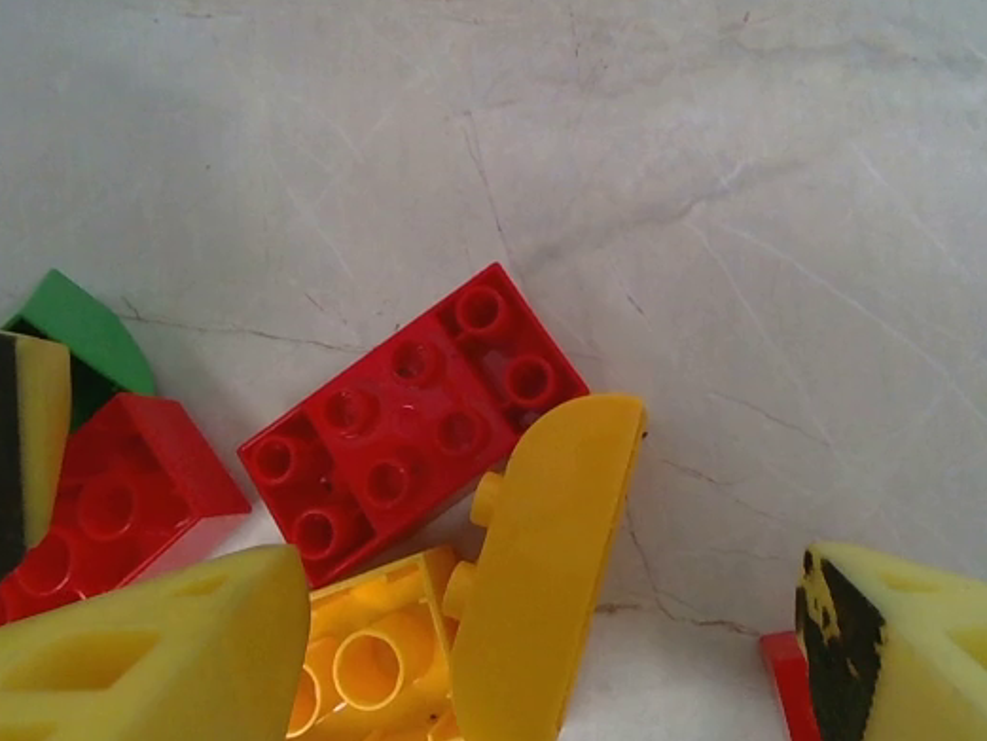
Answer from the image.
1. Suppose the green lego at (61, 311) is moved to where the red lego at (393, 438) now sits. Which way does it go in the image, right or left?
Right.
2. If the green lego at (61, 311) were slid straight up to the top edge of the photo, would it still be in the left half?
Yes.
